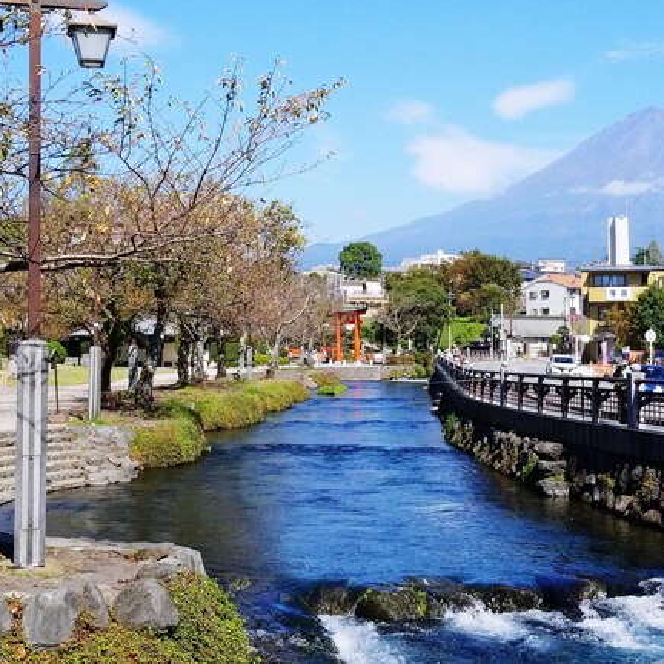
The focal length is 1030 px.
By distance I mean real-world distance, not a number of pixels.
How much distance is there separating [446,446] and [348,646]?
83.6 ft

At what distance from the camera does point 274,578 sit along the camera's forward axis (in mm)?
15524

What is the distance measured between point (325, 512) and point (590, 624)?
9.09 m

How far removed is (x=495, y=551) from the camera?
1791 centimetres

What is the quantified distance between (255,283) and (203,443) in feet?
50.5

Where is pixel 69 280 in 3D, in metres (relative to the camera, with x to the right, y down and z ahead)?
(-7.46, -1.47, 29.17)

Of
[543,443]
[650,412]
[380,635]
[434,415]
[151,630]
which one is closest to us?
[151,630]

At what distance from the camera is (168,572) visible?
36.9 ft

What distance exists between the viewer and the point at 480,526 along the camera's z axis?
2046 centimetres

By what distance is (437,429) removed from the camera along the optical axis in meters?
45.0

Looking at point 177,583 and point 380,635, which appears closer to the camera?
point 177,583

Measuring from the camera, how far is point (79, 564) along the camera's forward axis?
455 inches

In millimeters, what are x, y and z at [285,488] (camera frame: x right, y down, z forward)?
(-1156, 3839, 25494)

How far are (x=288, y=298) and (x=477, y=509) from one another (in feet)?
137

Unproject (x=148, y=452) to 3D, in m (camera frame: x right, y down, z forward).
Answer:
(-5.02, 3.29, 28.22)

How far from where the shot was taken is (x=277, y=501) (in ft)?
76.0

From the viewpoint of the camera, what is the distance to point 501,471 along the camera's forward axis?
1146 inches

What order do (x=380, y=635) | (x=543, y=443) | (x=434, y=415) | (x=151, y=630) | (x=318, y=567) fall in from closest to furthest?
(x=151, y=630)
(x=380, y=635)
(x=318, y=567)
(x=543, y=443)
(x=434, y=415)

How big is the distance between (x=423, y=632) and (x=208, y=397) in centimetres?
2814

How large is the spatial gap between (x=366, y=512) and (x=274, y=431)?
19901mm

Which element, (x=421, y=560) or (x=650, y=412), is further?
(x=650, y=412)

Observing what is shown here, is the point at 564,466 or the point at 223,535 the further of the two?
the point at 564,466

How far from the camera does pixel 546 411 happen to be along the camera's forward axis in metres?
28.5
